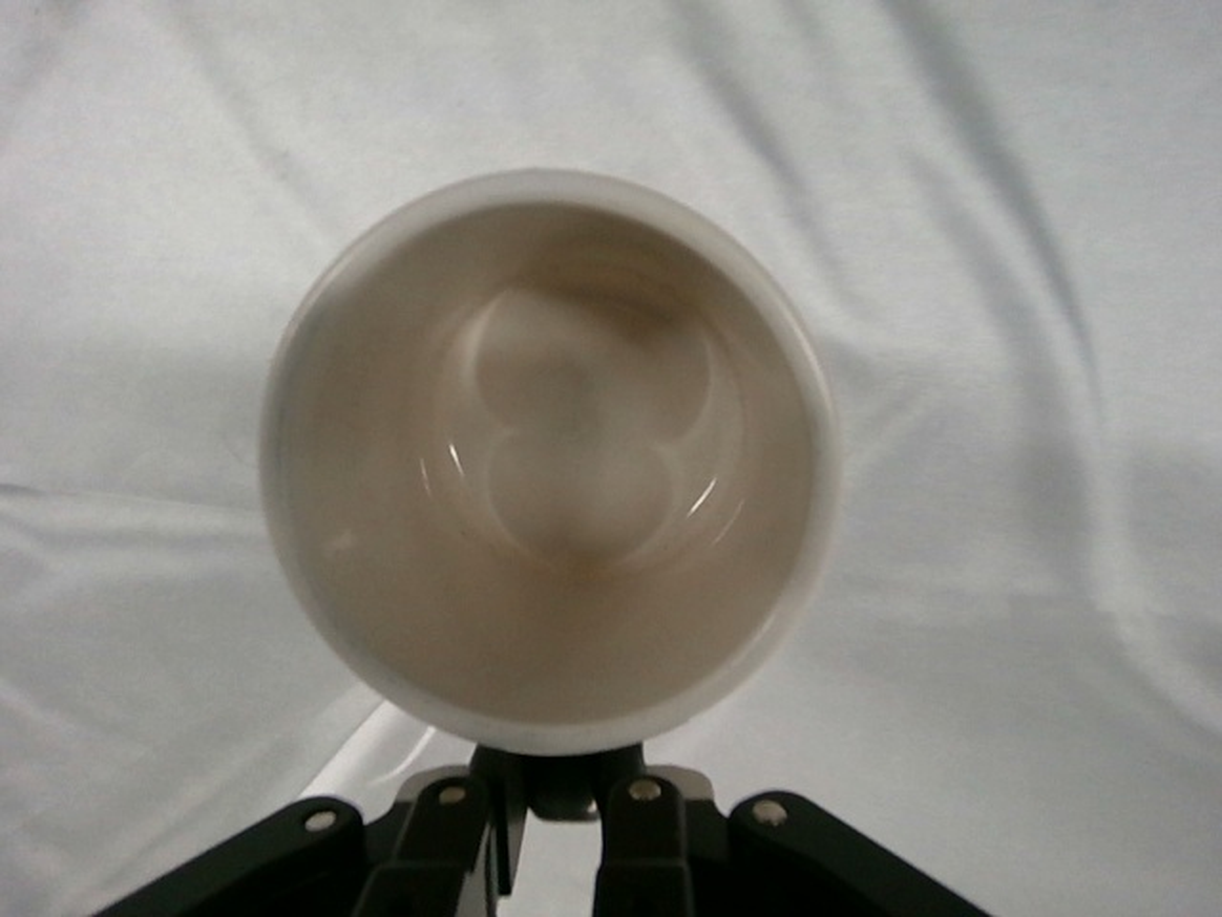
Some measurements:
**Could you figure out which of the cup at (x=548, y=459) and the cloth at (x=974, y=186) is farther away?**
The cloth.

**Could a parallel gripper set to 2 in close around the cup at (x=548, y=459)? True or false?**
False.

